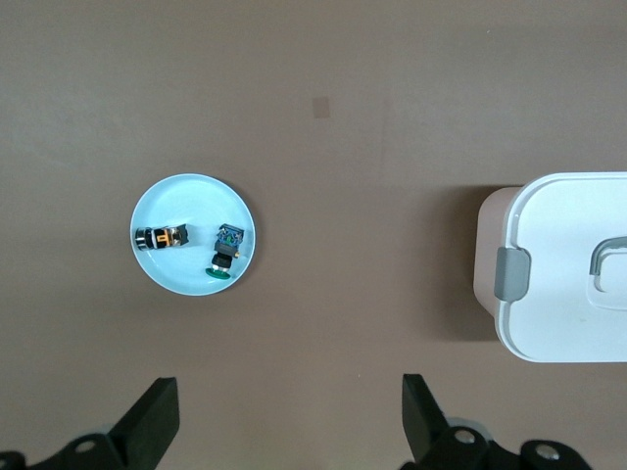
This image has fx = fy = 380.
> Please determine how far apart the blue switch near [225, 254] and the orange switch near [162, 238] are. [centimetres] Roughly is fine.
9 centimetres
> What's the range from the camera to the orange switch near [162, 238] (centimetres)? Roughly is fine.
55 centimetres
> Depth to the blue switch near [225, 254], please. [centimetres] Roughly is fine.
56 centimetres
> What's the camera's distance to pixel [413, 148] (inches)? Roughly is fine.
22 inches
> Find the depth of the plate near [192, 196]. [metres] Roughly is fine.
0.57 metres
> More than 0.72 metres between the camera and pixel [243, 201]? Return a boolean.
false
